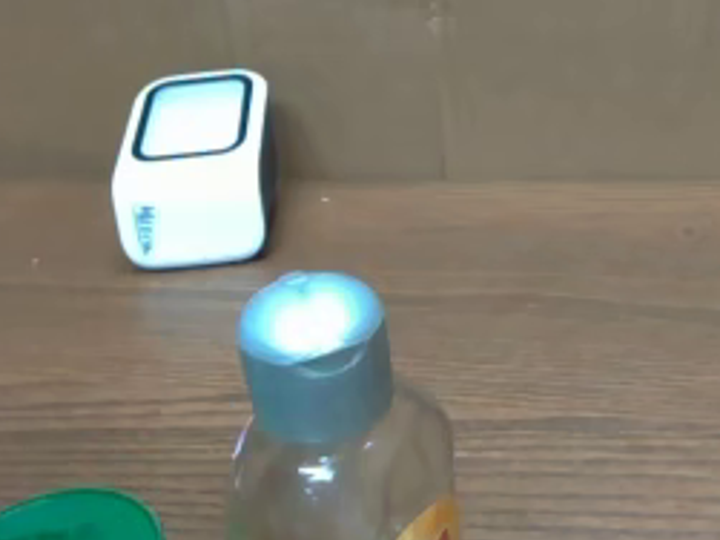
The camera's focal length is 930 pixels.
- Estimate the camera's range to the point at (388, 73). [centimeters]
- I'd estimate 63.1 centimeters.
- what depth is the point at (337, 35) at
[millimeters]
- About 631 millimeters from the camera.
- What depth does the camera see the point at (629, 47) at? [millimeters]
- 570 millimeters.
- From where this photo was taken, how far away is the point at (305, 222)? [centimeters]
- The point at (305, 222) sits about 62.0 centimeters away.
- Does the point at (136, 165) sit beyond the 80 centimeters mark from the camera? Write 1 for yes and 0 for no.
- 0
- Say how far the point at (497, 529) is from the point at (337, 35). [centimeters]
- Around 38.3 centimeters, point to point.
